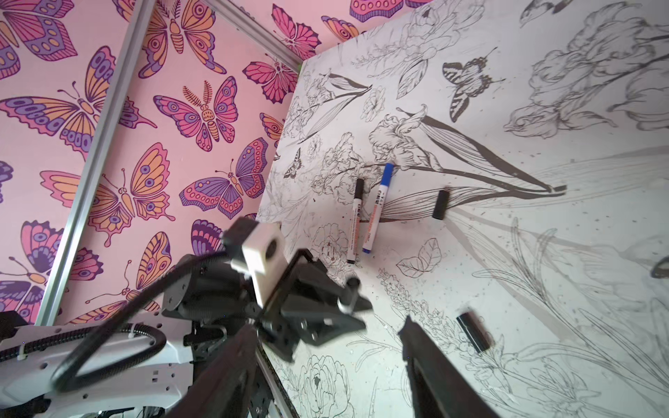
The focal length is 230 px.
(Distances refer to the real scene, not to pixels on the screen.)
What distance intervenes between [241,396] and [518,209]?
28.6 cm

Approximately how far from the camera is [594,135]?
216mm

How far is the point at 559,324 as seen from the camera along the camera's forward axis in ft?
0.672

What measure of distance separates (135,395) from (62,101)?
572 mm

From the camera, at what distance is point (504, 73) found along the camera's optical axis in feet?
0.936

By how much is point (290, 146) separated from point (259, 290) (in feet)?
1.603

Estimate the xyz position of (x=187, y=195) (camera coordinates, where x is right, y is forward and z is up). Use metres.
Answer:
(-0.402, 0.674, 0.022)

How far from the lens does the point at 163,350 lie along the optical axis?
0.953 ft

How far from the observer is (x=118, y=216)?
59.3 cm

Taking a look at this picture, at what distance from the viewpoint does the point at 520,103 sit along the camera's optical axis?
265 millimetres

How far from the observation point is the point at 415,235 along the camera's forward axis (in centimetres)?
32.3

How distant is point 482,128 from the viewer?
0.290 meters

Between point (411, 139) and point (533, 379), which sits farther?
point (411, 139)

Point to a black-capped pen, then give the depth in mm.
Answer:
[354, 220], 398 mm

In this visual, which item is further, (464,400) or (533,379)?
(533,379)

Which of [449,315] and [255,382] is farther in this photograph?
[255,382]

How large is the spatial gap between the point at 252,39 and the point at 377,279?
2.340ft

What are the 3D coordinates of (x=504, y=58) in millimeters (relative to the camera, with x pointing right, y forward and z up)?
(217, 290, 167)

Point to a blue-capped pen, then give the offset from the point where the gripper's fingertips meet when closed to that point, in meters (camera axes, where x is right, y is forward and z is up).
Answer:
[376, 210], offset (0.076, 0.272, 0.041)
